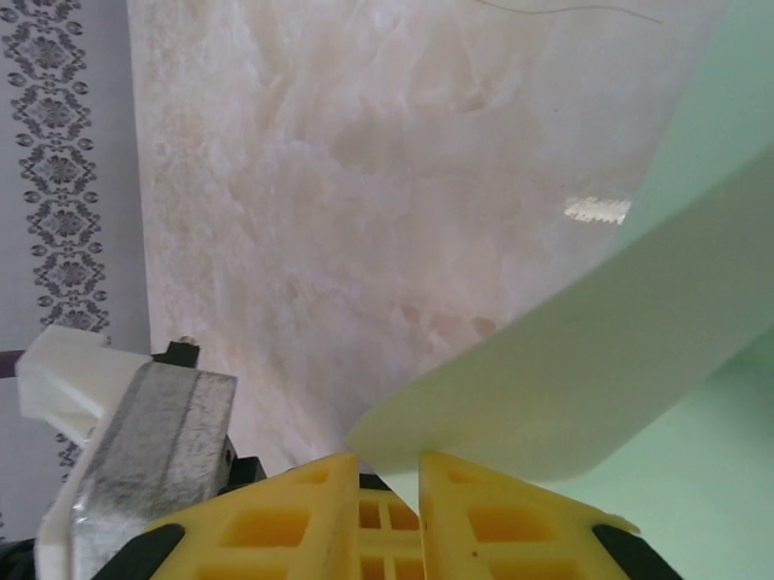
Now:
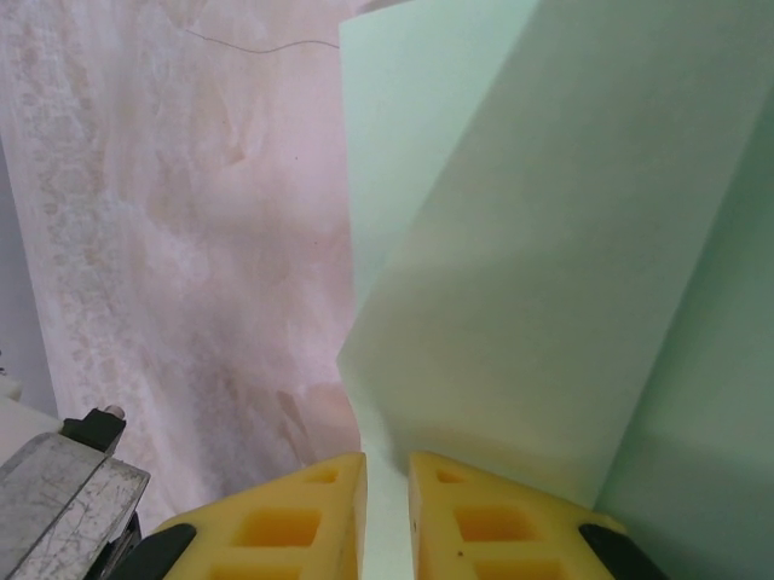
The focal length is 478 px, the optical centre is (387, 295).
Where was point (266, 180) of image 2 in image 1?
[509, 128]
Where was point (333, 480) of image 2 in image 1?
on the gripper
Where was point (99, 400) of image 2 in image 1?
[215, 327]
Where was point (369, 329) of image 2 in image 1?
[614, 262]
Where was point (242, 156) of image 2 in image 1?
[482, 105]
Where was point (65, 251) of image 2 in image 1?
[201, 187]
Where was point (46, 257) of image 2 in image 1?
[171, 192]
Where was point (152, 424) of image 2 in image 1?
[288, 349]
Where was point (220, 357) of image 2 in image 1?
[403, 286]
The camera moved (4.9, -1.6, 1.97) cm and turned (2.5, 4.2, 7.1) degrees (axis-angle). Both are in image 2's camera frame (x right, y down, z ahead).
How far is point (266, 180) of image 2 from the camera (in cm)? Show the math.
Same point in image 1: (509, 128)
Lens distortion: small
With the camera's turn undone = (509, 128) rotated by (-2.5, -4.2, -7.1) degrees = (451, 142)
Parallax in x = 451 - 266 = 185 px
Pixels from centre = 451 - 387 = 64 px
Depth = (focal length * move right - pixels from centre * move ahead) / parallax = (478 * 4.9 - 64 * 1.97) / 185 = (2342.2 - 126.08) / 185 = 2216.12 / 185 = 12.0 cm
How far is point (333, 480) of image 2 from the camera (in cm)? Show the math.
Same point in image 1: it moves with the camera, so can't triangulate
Depth by eye: about 7.9 cm
